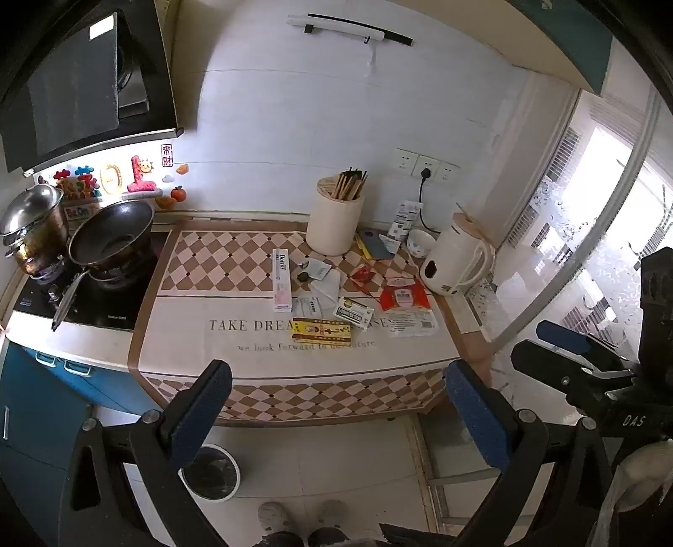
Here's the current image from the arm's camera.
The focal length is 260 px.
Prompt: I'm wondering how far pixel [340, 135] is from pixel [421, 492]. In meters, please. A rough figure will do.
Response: 1.66 m.

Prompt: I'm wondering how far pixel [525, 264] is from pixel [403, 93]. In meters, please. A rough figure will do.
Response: 0.70 m.

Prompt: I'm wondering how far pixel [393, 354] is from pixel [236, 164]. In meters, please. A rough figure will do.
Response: 0.75 m.

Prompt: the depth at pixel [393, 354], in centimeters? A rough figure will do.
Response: 65 cm.

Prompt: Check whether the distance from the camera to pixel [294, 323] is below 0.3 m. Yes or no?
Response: No.

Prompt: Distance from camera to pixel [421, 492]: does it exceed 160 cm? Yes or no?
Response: No.

